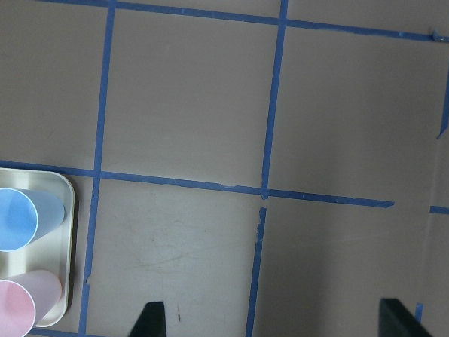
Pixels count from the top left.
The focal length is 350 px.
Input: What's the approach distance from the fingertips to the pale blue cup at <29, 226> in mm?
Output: 317 mm.
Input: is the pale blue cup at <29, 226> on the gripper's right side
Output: No.
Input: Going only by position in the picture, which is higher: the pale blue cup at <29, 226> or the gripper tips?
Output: The pale blue cup at <29, 226>.
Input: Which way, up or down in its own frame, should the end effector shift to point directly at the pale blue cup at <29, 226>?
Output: Down.
